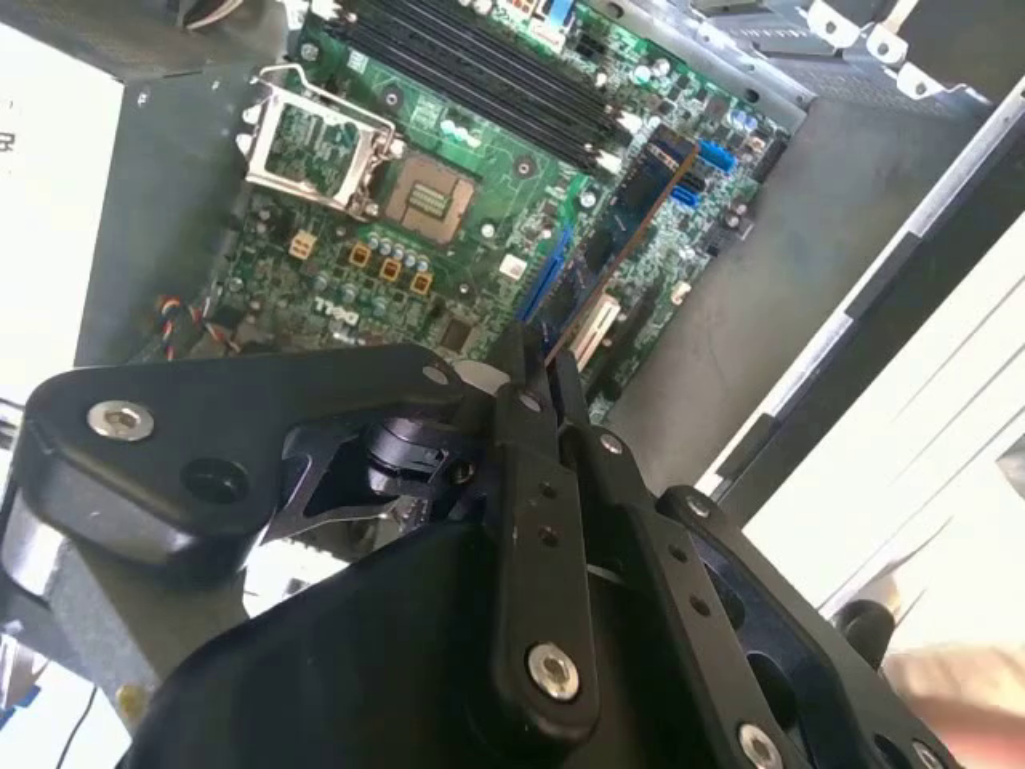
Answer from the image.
Operator: Grasp planning: width of the processor chip at (433, 196)?
Robot: Best guess: 3.9 centimetres.
Operator: How far into the scene is the processor chip at (433, 196), counting from the camera?
Robot: It's about 34.1 centimetres away.
